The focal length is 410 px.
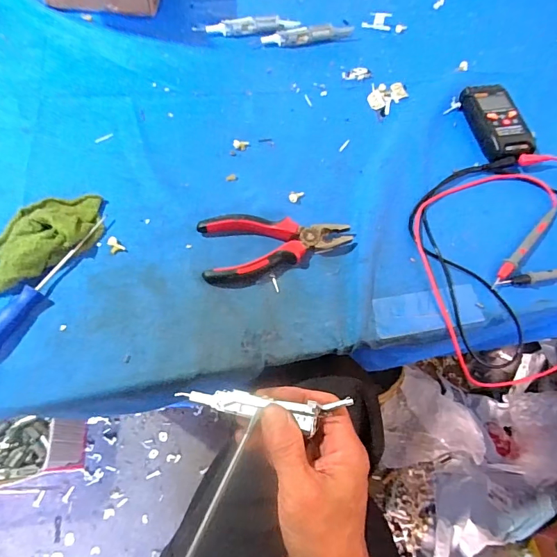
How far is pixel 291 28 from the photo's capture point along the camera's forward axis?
1.868 ft

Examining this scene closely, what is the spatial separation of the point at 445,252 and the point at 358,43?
34.4 cm

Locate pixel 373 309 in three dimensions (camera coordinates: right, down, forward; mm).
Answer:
(97, 31, 411)

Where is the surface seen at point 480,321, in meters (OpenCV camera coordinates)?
(0.208, 0.045, 0.417)

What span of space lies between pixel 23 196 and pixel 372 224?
1.252 feet

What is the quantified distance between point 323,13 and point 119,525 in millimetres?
1039

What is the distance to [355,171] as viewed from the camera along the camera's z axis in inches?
19.25

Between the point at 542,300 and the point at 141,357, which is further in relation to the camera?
the point at 542,300

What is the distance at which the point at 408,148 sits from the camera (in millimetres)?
497

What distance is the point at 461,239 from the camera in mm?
452

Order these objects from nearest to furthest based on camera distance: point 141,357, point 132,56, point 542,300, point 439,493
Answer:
1. point 141,357
2. point 542,300
3. point 132,56
4. point 439,493

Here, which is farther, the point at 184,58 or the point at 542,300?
the point at 184,58

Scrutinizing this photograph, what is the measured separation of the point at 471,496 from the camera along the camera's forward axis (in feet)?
2.66

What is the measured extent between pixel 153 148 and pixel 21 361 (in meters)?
0.27

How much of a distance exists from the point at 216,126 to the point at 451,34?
1.255ft

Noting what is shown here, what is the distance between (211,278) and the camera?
41.1 centimetres

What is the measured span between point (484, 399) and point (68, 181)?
97.9 cm

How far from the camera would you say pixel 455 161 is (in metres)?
0.50

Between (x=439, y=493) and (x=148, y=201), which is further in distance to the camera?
(x=439, y=493)

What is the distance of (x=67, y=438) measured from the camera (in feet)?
2.59

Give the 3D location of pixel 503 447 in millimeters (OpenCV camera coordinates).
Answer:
(523, 392, 943)

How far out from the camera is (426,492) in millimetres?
886

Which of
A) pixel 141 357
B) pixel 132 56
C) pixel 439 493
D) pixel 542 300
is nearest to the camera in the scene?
pixel 141 357
